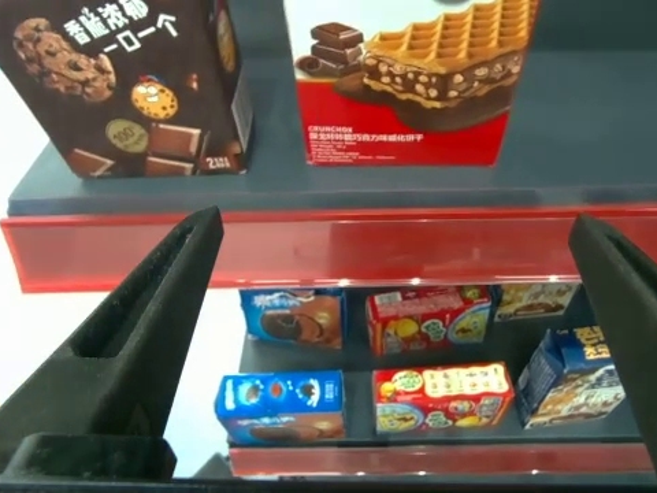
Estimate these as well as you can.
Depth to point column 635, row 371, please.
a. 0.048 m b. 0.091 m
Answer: b
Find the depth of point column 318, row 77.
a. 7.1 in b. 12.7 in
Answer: a
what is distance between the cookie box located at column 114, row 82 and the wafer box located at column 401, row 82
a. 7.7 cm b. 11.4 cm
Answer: b
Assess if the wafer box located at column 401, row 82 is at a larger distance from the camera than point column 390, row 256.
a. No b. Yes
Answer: a
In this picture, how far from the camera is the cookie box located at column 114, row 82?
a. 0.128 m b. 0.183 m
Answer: b
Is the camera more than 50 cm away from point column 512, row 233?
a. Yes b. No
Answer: b
